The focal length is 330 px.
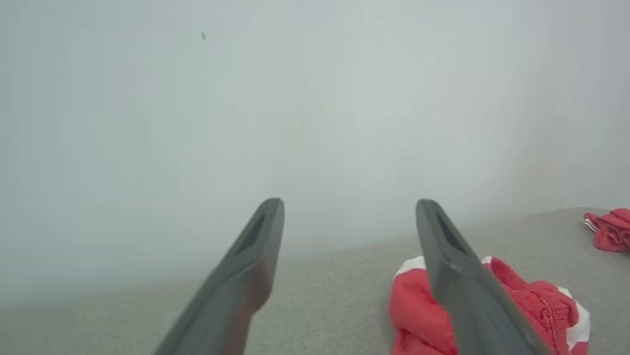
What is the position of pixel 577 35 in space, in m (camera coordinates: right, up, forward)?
(0.510, 0.278, 0.609)

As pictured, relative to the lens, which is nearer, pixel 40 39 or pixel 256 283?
pixel 256 283

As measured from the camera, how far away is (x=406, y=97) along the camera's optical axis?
54.5 cm

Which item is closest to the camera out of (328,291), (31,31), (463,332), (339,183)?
(463,332)

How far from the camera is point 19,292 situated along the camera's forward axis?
45.5 cm

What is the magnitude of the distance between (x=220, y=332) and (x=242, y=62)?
0.43 metres

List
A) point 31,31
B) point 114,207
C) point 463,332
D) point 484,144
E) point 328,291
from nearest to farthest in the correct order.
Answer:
point 463,332 → point 328,291 → point 31,31 → point 114,207 → point 484,144

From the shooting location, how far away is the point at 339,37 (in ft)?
1.58

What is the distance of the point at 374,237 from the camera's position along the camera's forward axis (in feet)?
2.02

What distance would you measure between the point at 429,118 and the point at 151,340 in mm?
509

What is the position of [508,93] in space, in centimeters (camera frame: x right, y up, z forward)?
(36.8, 16.0, 60.8)

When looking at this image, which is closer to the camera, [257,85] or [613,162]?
[257,85]

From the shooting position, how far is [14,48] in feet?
1.24

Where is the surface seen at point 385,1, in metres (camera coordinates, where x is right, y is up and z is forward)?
(0.103, 0.256, 0.485)

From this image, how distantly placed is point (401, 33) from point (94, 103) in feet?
1.41

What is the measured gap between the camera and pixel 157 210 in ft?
1.57

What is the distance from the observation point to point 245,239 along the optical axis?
0.09 meters

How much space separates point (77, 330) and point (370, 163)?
0.44m

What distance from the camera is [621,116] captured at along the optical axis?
71.8 centimetres

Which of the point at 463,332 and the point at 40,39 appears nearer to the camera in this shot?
the point at 463,332

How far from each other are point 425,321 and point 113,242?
0.44 metres

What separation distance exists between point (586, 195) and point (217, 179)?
2.872 feet

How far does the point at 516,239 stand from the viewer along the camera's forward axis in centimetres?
43.4
